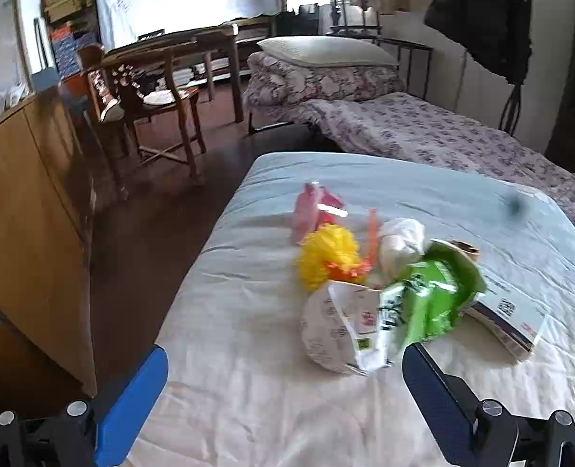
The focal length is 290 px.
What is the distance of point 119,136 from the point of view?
1.63 metres

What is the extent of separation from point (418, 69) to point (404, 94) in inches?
16.64

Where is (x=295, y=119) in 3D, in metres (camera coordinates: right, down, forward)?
(0.036, -0.508, 1.233)

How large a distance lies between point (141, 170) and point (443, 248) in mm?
1712

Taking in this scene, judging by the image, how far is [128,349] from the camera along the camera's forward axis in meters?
0.72

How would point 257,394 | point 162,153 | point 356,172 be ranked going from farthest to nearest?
point 162,153, point 356,172, point 257,394

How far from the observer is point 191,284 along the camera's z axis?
228 millimetres

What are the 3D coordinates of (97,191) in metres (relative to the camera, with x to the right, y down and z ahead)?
(-1.080, -0.266, 1.412)

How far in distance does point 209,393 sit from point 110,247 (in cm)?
113.4

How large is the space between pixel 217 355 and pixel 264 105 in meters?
1.35

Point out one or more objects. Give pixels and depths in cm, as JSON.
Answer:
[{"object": "green wrapper", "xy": [433, 302], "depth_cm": 15.6}, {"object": "crumpled white wad", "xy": [401, 240], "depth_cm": 21.5}, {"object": "pink packet", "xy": [314, 210], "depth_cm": 22.3}, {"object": "white bag", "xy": [337, 326], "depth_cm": 15.8}, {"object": "bed", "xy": [265, 426], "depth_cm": 13.6}]

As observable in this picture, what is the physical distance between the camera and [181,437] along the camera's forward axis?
0.424 ft

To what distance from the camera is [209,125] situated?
6.557ft

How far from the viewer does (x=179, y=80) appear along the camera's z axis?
2.82m

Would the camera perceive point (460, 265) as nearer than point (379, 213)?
Yes

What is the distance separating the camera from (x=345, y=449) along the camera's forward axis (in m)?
0.12

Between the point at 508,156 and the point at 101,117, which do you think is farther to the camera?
the point at 101,117

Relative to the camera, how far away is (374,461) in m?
0.12
